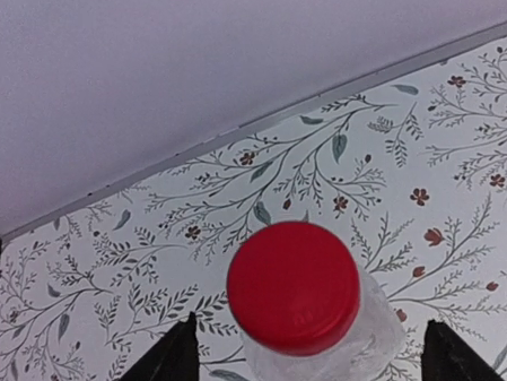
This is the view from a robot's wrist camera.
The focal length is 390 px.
If I'm looking through this camera, how far away is the red cap @ [294, 283], in centimeters? Leave out the unit.
8.2
Q: lateral offset of the red cap @ [294, 283] from the end effector's fingertips. Use centimeters.
0.4 left
camera view, up or down, to get the fingers pointed at the red cap @ [294, 283]
up
